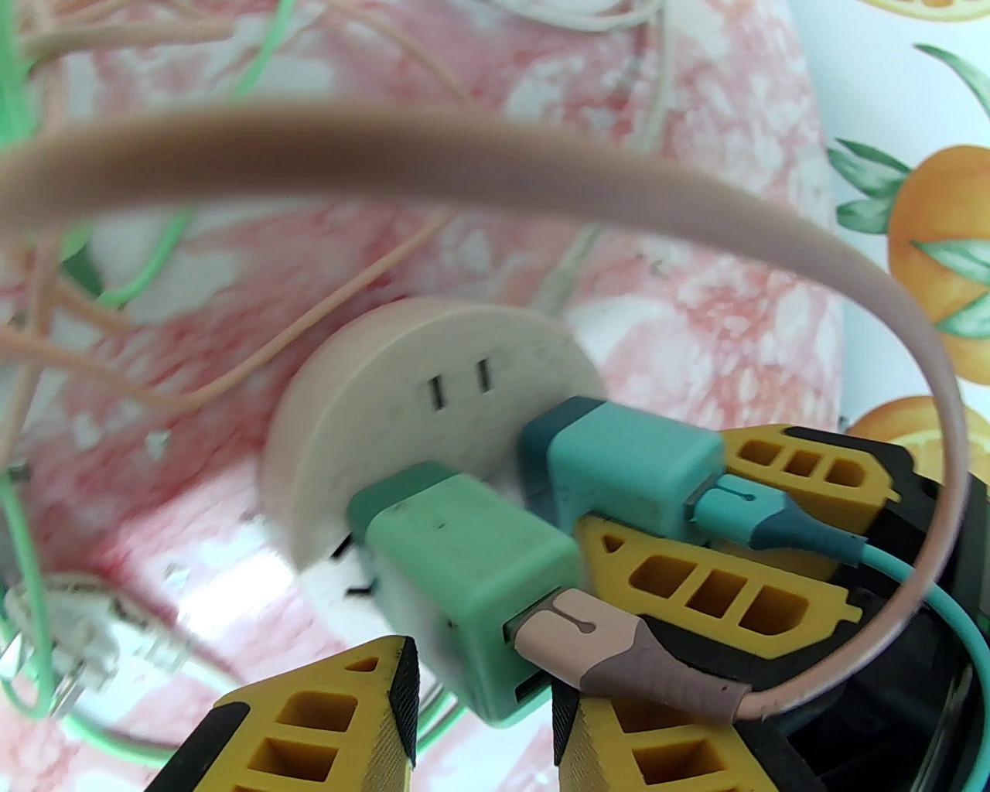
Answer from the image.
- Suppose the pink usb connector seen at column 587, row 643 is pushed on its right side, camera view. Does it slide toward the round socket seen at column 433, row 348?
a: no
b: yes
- b: yes
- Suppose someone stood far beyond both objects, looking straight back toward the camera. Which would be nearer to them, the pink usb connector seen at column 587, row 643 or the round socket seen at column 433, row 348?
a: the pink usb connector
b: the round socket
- b: the round socket
